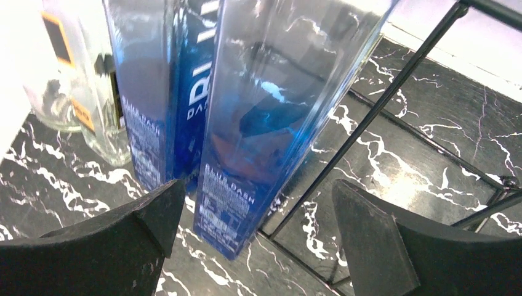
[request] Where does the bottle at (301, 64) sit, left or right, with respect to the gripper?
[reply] The answer is right.
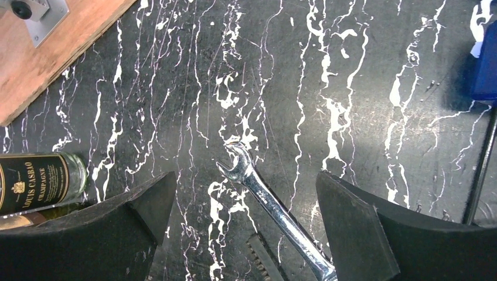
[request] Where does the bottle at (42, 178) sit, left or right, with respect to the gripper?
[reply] The answer is left.
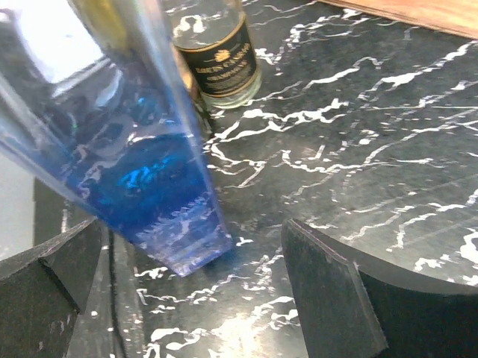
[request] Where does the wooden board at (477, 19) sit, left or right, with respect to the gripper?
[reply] The answer is right.
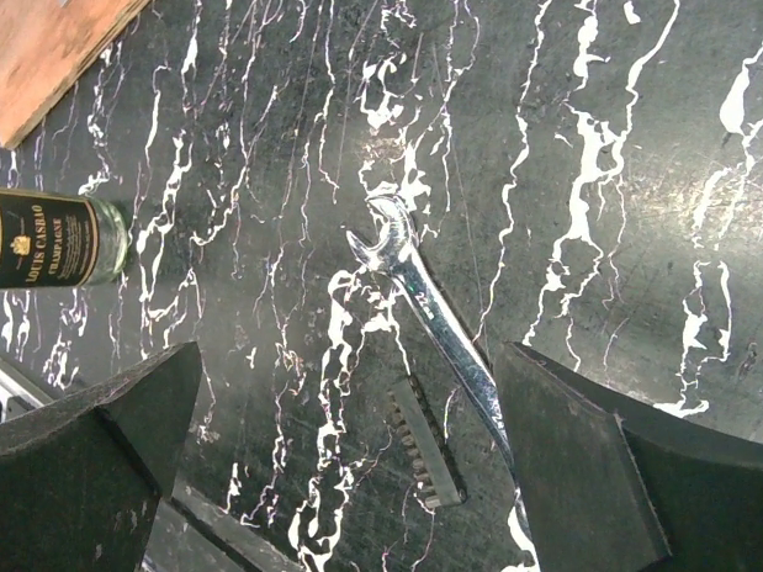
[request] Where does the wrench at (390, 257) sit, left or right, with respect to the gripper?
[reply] The answer is right.
